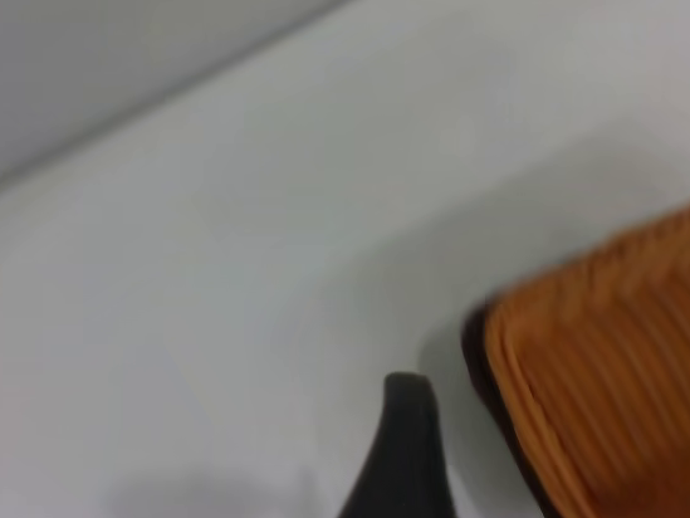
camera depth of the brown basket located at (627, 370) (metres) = 0.560
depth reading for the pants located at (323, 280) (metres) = can't see any pants
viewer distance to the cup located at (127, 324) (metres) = cup not visible
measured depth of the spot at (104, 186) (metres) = 0.622
